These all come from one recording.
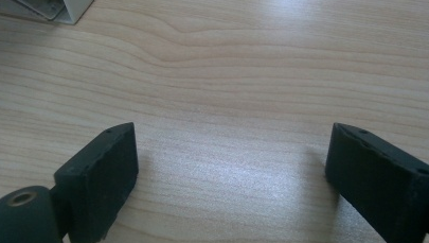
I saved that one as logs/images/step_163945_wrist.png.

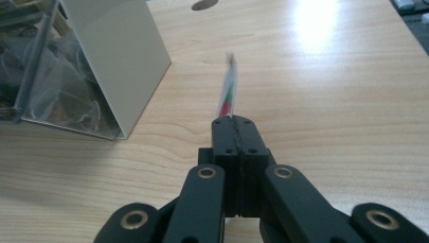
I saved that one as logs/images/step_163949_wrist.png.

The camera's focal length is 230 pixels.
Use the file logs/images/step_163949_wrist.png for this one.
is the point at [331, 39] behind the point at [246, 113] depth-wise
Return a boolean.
True
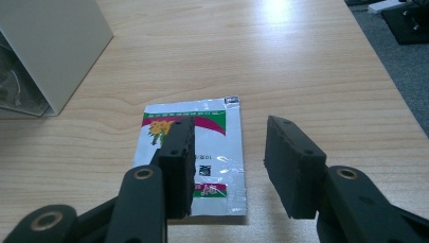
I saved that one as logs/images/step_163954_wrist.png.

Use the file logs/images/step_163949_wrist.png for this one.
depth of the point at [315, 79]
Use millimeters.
212 millimetres.
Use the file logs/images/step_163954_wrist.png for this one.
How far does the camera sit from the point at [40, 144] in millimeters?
176 millimetres.
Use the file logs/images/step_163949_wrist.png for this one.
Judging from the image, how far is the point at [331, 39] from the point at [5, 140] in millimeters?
388 millimetres.
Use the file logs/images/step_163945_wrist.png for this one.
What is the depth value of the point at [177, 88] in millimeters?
123 millimetres.
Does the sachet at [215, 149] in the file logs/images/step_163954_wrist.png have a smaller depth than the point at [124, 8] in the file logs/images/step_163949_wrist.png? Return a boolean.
True
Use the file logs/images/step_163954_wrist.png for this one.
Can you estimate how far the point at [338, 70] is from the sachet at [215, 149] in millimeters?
112 millimetres.
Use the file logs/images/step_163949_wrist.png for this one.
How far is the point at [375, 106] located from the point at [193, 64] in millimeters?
190 millimetres.
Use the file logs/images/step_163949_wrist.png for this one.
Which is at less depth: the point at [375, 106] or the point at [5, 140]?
The point at [375, 106].
